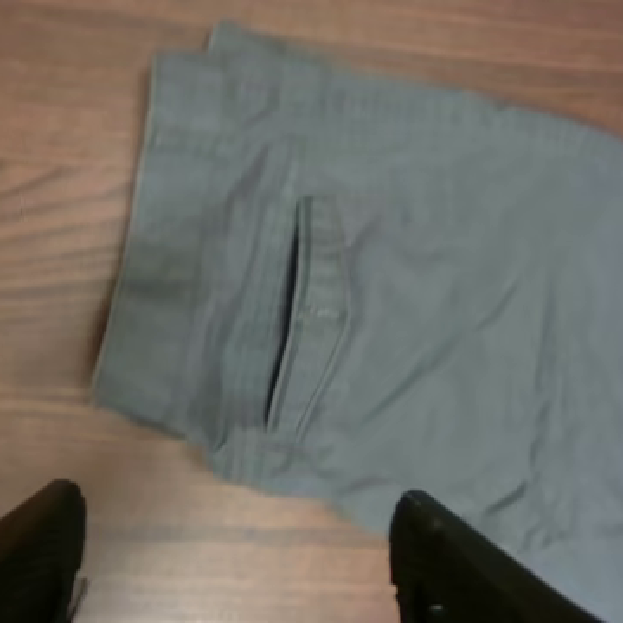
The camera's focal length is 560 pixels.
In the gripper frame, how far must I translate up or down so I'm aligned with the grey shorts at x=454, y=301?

5.9 cm down

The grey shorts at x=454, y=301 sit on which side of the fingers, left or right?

Right

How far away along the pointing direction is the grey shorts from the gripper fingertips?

21.2 cm

